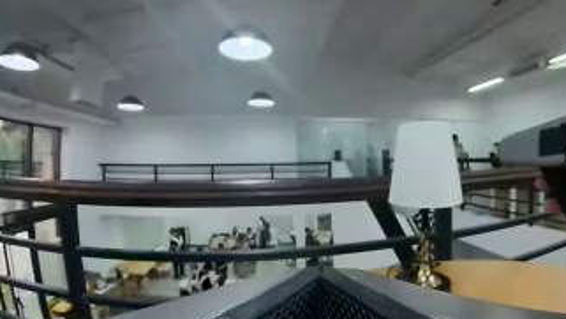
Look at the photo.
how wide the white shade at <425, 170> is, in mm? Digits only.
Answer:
131
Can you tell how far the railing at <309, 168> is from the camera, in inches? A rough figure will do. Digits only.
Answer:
227
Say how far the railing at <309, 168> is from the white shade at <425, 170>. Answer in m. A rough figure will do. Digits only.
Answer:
5.30
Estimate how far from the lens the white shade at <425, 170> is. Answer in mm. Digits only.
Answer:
505
